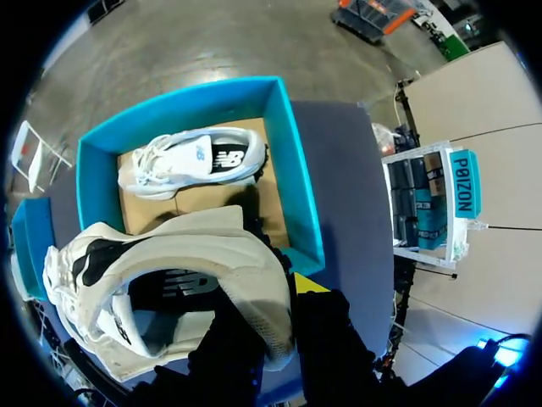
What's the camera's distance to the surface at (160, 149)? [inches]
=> 8.8
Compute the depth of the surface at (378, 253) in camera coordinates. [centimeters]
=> 44.4
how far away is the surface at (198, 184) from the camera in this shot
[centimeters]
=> 31.9
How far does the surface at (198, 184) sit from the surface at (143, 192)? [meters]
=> 0.112
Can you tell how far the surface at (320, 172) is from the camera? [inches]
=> 15.4
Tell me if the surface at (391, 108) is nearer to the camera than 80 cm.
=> nope
